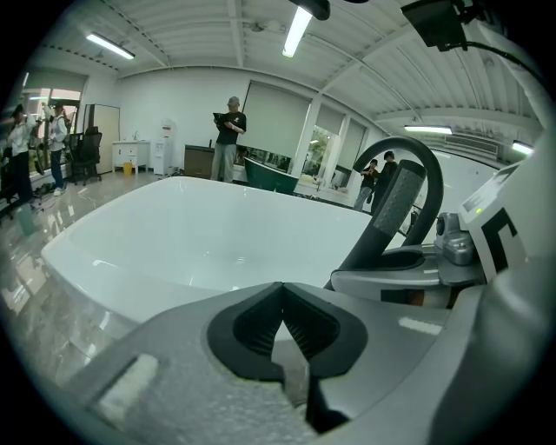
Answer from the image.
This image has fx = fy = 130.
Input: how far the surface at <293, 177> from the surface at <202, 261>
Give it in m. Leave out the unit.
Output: 2.321
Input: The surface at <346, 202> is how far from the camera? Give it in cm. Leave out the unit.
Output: 381.0
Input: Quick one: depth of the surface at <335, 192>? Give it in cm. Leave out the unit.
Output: 360.1
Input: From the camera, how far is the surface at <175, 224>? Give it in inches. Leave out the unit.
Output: 21.6
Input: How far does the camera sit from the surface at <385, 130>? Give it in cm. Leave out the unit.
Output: 274.7
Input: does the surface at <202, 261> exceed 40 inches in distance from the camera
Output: No.
